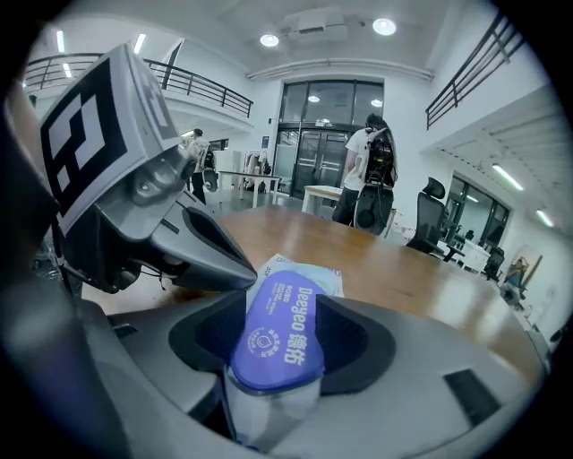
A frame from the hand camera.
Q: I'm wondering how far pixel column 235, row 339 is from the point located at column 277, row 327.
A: Approx. 3.0 centimeters.
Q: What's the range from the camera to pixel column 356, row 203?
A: Approx. 98.1 centimeters.
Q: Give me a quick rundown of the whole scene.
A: Wide fisheye view of a bright, high-ceilinged white room with railings along an upper level, desks, office chairs and glass doors at the back. Up front, a grey gripper is at a brown wooden table with a purple printed item between its dark pads. Two people are standing in the background.
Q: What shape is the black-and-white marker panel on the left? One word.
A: Square
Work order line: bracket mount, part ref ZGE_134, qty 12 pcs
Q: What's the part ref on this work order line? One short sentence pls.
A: The part ref is ZGE_134.
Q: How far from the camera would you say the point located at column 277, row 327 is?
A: Approx. 8.5 centimeters.
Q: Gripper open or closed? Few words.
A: Partly open, around purple item
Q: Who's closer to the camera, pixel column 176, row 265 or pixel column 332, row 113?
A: Pixel column 176, row 265.
